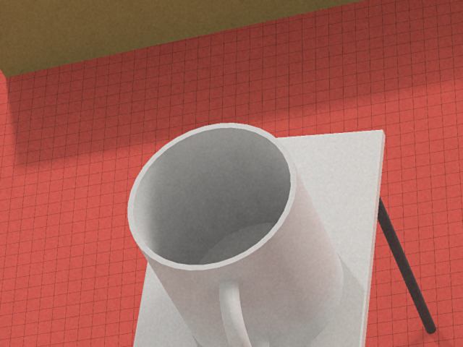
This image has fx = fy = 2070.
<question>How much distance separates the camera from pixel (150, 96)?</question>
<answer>1.47m.</answer>
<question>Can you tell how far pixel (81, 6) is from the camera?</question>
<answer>1.46m.</answer>
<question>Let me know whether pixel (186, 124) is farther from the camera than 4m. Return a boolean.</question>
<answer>False</answer>
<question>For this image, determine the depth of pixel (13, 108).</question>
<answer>1.51m.</answer>
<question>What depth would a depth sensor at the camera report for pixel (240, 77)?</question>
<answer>1.46m.</answer>
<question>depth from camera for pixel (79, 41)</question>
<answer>1.50m.</answer>
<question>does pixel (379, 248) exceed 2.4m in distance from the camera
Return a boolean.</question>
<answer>False</answer>
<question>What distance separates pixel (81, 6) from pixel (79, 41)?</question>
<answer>0.04m.</answer>
